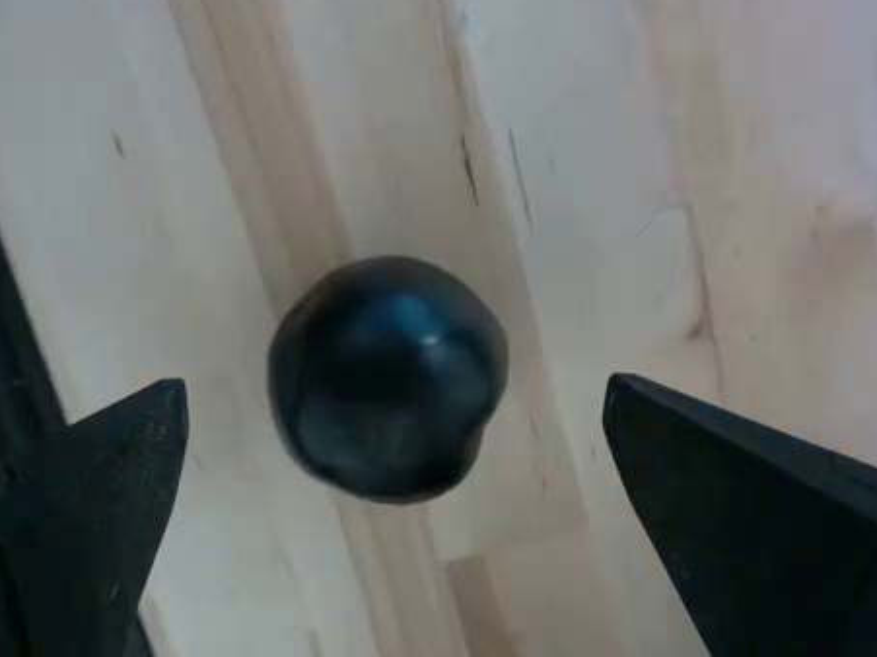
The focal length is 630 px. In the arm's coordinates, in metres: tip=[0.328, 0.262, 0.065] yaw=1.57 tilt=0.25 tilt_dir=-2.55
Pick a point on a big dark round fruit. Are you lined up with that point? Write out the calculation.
Big dark round fruit: pixel (387, 352)
Going straight down, the gripper lands at: (418, 375)
Offset right in the image ≈ -0.006 m
Offset up in the image ≈ 0.005 m
Image right, in the arm's axes = (cos(yaw), sin(yaw)) = (cos(1.57), sin(1.57)) = (0.001, 1.000)
Image up, in the arm's axes = (-sin(yaw), cos(yaw)) = (-1.000, 0.001)
Move = offset right × image right + offset up × image up = -0.006 × (0.001, 1.000) + 0.005 × (-1.000, 0.001) = (-0.005, -0.006) m
Target = tip + move = (0.328, 0.262) + (-0.005, -0.006) = (0.323, 0.256) m
Distance to move = √((-0.005)² + (-0.006)²) = 0.008 m
Lined up (within 0.02 m)? 0.008 < 0.02, so yes
